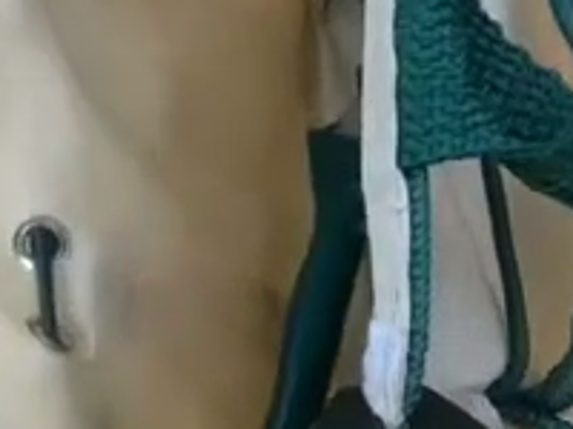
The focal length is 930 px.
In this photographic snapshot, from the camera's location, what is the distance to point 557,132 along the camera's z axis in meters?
0.11

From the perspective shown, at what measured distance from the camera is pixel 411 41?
0.11 metres

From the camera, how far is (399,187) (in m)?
0.10

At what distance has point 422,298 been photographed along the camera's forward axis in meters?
0.10

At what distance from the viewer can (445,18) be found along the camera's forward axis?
0.357 ft
